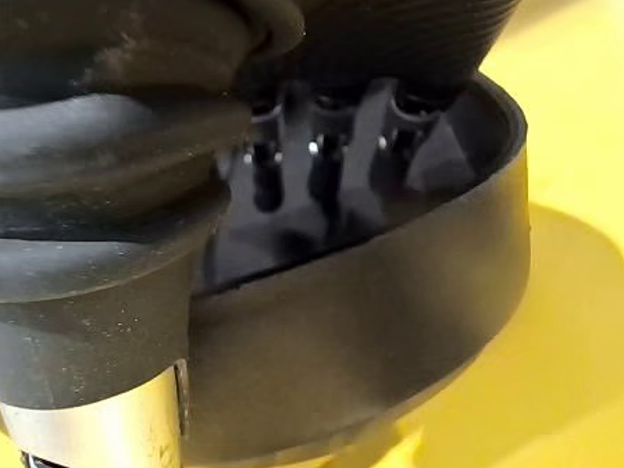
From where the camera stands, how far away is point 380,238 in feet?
0.272

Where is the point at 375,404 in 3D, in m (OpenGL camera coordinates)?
(0.014, -0.039, -0.094)

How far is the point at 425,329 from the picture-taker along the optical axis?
0.304 feet

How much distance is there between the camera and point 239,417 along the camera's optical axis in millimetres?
89

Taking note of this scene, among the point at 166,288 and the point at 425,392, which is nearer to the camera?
the point at 166,288

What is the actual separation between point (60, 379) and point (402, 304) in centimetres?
6.4

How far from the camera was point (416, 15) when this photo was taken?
2.96 inches

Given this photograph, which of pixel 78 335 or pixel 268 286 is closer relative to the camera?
pixel 78 335

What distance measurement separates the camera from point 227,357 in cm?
8.2

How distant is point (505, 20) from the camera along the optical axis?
3.28 inches

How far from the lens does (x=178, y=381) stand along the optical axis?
0.070 metres

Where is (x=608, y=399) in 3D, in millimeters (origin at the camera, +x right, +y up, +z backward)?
(56, -32, -84)

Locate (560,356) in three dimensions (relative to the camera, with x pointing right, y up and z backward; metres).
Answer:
(0.054, -0.027, -0.095)

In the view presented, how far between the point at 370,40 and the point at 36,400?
0.083 meters

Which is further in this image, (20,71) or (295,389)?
(295,389)

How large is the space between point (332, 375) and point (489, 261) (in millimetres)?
43

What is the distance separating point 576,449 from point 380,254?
0.049 meters

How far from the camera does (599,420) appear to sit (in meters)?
0.081

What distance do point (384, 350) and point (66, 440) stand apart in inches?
2.44

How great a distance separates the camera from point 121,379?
0.060 metres
